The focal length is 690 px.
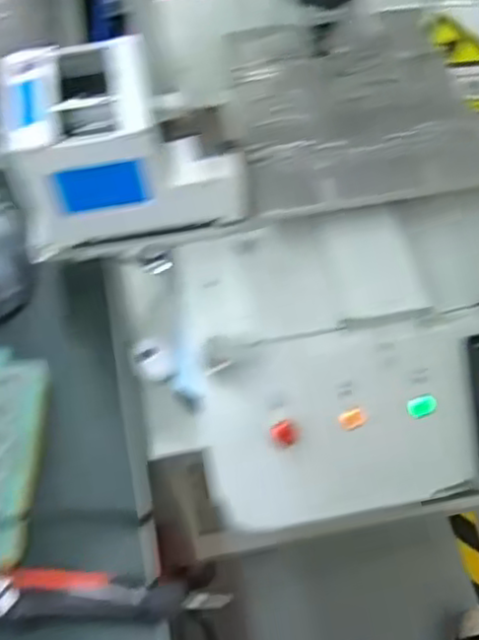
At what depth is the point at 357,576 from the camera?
127.0cm

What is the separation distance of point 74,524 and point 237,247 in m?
0.326

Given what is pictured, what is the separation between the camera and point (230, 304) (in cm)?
67.8

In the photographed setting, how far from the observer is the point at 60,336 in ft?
2.463

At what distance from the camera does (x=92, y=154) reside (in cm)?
59.9

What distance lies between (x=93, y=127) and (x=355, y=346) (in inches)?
12.39

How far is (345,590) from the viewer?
126.7 centimetres

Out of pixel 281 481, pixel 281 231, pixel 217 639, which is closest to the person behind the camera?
pixel 281 481

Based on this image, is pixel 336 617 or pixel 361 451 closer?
pixel 361 451

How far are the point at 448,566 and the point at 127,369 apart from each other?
83.2cm

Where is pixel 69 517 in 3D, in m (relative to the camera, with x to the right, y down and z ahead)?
(-0.172, 0.200, 0.693)

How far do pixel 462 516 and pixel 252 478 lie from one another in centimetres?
84.7

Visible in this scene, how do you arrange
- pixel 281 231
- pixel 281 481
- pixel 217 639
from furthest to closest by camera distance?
1. pixel 217 639
2. pixel 281 231
3. pixel 281 481

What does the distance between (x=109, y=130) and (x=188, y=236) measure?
161 mm

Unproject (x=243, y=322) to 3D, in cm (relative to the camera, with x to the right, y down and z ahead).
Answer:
(0.4, 0.3, 66.8)

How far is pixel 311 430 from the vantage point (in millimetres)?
655

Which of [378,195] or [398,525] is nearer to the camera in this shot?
[378,195]

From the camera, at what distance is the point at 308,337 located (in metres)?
0.662

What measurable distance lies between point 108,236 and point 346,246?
24.3 cm

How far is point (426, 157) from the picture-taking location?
697mm

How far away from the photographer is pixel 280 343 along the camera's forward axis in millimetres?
656

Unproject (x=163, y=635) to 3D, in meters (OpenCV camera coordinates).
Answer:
(-0.069, 0.285, 0.613)
